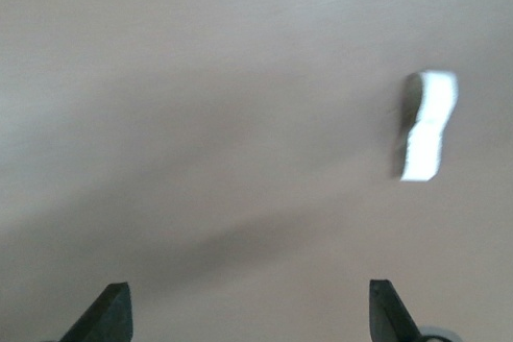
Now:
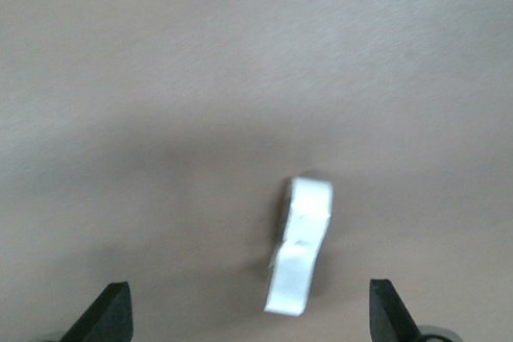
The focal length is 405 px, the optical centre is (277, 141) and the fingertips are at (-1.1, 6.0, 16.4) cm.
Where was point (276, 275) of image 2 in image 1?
[409, 151]
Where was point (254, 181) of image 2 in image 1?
[383, 80]
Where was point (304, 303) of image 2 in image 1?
[437, 169]
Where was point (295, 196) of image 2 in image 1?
[426, 83]
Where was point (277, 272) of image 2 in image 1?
[409, 149]
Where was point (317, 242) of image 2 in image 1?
[445, 117]
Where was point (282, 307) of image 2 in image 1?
[415, 176]
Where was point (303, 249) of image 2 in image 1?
[431, 126]
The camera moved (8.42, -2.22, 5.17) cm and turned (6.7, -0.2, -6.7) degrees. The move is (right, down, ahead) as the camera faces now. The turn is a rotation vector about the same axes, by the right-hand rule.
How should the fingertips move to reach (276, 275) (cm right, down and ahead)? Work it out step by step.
In image 1: (409, 151)
Lens distortion: small
With the camera's turn undone = (409, 151) rotated by (-6.7, 0.2, 6.7) degrees = (407, 214)
Shift in x = 407 - 276 = 131 px
Pixels from centre = 407 - 277 = 130 px
Depth = (focal length * move right - pixels from centre * move ahead) / shift = (405 * 8.42 - 130 * 5.17) / 131 = (3410.1 - 672.1) / 131 = 2738 / 131 = 20.9 cm
Right of the camera = (x - centre x) * depth / focal length = (276 - 277) * 20.9 / 405 = -0.1 cm
Down from the camera = (y - centre y) * depth / focal length = (275 - 141) * 20.9 / 405 = 6.9 cm
Offset = (right, down, depth) - fingertips = (-0.1, 6.9, 20.9) - (-1.1, 6.0, 16.4) = (1.0, 0.9, 4.5) cm
Between the fingers? no
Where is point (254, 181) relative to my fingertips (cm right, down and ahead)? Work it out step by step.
In image 1: (383, 80)
Lens distortion: small
With the camera's turn undone = (383, 80) rotated by (-6.7, 0.2, 6.7) degrees = (387, 140)
Shift in x = 387 - 254 = 133 px
Pixels from centre = 387 - 277 = 110 px
Depth = (focal length * move right - pixels from centre * move ahead) / shift = (405 * 8.42 - 110 * 5.17) / 133 = (3410.1 - 568.7) / 133 = 2841.4 / 133 = 21.4 cm
Right of the camera = (x - centre x) * depth / focal length = (254 - 277) * 21.4 / 405 = -1.2 cm
Down from the camera = (y - centre y) * depth / focal length = (181 - 141) * 21.4 / 405 = 2.1 cm
Offset = (right, down, depth) - fingertips = (-1.2, 2.1, 21.4) - (-1.1, 6.0, 16.4) = (-0.1, -3.9, 5.0) cm
Between the fingers? no
